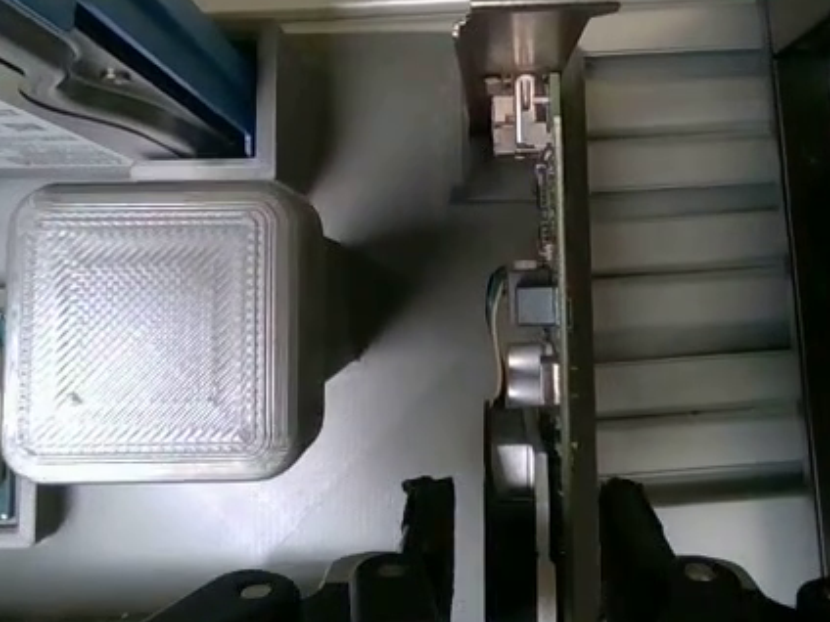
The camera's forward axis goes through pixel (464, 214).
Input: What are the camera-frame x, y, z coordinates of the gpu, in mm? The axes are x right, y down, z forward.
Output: [17, 16, 135]
